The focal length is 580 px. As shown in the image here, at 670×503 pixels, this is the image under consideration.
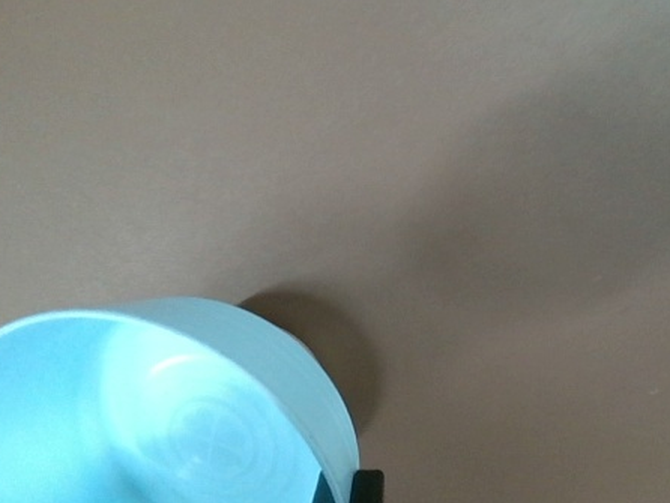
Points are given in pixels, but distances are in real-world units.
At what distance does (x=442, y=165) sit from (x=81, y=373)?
0.220 metres

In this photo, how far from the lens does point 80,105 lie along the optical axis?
37.2 centimetres

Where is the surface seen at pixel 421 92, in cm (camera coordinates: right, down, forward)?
(4.9, -8.9, 32.7)

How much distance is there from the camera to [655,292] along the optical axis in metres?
0.318

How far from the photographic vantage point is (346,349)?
0.372m

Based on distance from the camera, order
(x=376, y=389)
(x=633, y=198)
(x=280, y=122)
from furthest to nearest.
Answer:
(x=376, y=389) > (x=280, y=122) > (x=633, y=198)

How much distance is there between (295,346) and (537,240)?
0.205 m

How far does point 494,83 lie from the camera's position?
0.316 m

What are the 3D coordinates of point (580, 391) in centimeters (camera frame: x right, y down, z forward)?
(15.2, 8.6, 34.2)

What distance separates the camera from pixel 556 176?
319mm

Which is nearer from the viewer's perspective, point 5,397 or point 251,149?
point 5,397

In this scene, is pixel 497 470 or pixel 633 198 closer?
pixel 633 198

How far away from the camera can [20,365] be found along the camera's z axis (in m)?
0.174

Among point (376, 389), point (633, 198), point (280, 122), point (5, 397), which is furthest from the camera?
point (376, 389)

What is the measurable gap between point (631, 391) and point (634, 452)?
43 mm

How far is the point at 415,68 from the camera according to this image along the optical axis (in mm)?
325

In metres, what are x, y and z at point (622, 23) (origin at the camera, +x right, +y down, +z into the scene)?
(0.149, -0.118, 0.294)

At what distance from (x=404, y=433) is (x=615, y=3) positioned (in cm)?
27.9

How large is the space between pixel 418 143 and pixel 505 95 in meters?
0.054

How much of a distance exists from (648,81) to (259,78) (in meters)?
0.214

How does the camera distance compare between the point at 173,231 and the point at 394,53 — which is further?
the point at 173,231

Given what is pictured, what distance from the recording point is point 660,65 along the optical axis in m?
0.293

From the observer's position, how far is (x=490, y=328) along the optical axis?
34.7 cm
